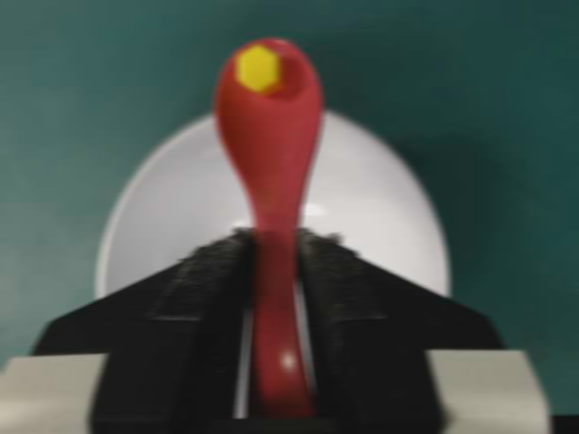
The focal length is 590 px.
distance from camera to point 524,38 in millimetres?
306
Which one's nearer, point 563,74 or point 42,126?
point 563,74
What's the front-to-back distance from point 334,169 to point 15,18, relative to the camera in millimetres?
75
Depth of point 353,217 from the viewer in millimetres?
287
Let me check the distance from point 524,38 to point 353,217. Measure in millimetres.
132
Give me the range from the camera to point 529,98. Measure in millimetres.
302
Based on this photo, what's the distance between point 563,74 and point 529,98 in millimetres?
20
